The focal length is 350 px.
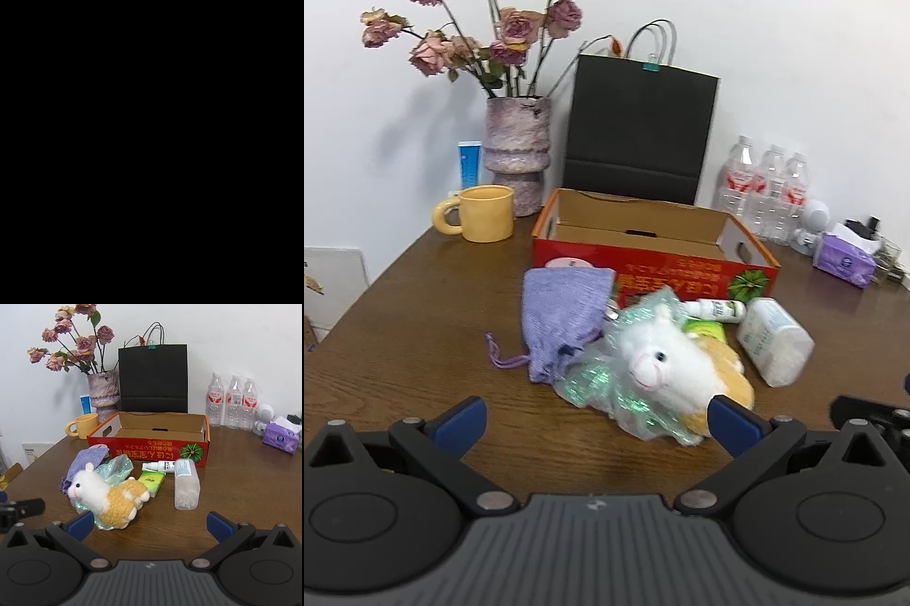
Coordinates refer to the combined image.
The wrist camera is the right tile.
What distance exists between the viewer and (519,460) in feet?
0.782

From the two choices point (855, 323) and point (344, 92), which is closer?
point (855, 323)

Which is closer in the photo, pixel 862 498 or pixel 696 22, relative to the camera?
pixel 862 498

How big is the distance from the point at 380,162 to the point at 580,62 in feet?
1.800

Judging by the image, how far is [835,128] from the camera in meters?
0.625

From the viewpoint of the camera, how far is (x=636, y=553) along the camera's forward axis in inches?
1.75

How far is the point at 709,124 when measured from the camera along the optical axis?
1.789 feet

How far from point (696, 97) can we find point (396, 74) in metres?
0.665

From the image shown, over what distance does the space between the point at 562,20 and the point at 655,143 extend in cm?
27.5

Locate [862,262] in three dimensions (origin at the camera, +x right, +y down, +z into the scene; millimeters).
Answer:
(543, -91, 593)

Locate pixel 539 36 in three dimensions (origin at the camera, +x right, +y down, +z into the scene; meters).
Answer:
(-0.104, -0.429, 0.432)

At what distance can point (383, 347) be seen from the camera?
0.314 m

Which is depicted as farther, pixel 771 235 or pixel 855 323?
pixel 771 235

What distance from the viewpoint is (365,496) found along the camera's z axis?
4.8cm

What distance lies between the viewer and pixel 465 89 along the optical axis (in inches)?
23.97

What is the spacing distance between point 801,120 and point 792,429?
2.662ft

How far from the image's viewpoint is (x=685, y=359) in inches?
9.32
